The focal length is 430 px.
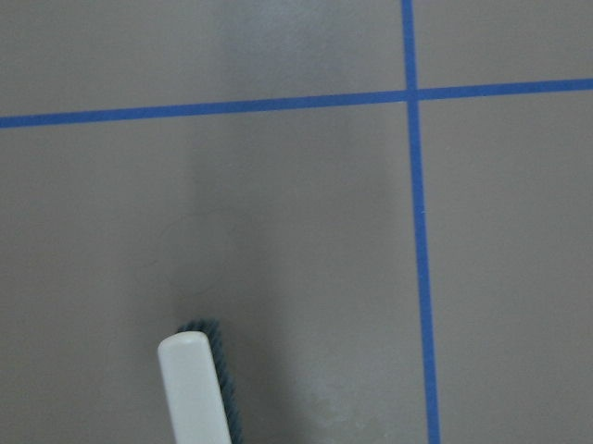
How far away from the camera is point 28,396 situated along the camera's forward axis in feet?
1.215

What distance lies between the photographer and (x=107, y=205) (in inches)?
14.81

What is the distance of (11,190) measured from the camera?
379 mm

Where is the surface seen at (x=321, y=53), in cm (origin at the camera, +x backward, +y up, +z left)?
(-37.6, 14.7, -2.1)

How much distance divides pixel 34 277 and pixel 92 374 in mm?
99

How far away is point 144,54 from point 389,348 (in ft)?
1.100

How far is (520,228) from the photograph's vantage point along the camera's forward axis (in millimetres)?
366

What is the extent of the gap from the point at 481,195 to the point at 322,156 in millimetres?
140

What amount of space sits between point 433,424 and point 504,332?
0.098 meters

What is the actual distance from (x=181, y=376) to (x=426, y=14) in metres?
0.360

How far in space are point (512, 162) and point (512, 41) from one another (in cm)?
10.6

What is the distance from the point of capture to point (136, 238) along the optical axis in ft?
1.229

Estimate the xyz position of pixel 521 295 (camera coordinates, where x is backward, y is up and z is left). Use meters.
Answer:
(-0.364, -0.064, -0.190)

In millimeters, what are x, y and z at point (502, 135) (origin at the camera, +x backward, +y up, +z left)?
(-370, 74, -177)

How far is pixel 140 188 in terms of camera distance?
1.234 ft

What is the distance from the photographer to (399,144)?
0.372 m

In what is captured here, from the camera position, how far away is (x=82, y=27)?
38.2cm

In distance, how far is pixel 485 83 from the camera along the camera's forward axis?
1.218 ft
